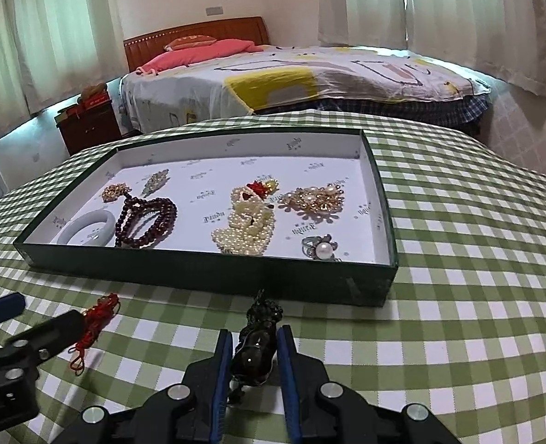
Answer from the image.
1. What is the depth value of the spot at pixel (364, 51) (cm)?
About 141.3cm.
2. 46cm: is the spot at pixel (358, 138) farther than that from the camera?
no
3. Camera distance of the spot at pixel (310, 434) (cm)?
Somewhere near 5.7cm.
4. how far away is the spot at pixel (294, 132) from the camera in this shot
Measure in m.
0.305m from the camera.
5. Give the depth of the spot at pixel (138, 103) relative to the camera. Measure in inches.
I'd estimate 53.9in.
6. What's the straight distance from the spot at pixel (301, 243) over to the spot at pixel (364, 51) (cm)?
The distance is about 169.3cm.
